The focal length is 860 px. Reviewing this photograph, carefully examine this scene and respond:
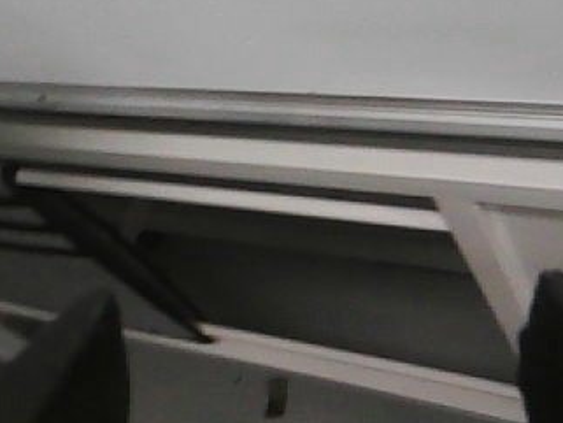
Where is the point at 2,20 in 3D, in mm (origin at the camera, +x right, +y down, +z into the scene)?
(-122, -84, 377)

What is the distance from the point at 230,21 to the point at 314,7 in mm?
40

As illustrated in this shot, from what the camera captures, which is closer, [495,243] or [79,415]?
[79,415]

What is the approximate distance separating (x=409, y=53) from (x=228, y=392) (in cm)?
108.3

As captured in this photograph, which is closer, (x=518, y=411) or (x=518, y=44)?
(x=518, y=44)

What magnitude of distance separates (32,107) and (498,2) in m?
0.269

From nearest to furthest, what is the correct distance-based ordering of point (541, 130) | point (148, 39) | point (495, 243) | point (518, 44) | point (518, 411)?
point (518, 44)
point (541, 130)
point (148, 39)
point (495, 243)
point (518, 411)

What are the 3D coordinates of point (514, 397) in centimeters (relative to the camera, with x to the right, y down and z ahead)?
(18.6, 14.6, 69.8)

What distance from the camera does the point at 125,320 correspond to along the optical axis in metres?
0.835

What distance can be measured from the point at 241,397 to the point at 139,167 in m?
0.896

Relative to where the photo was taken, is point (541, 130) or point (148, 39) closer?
point (541, 130)

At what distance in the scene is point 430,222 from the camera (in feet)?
1.387

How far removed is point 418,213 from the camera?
1.389 ft

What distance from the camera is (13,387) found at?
91 mm

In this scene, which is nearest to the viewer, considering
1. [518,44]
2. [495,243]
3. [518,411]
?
[518,44]

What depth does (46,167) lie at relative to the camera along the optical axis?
1.789 feet

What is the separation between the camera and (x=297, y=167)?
0.404m

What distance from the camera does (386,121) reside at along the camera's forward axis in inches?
13.42

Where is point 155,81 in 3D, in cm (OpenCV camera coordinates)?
(-5.6, -5.8, 38.3)

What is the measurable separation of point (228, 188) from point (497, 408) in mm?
348

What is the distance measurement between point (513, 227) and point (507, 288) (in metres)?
0.057

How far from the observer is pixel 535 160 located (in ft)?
1.154

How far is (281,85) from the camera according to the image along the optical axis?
0.350 metres
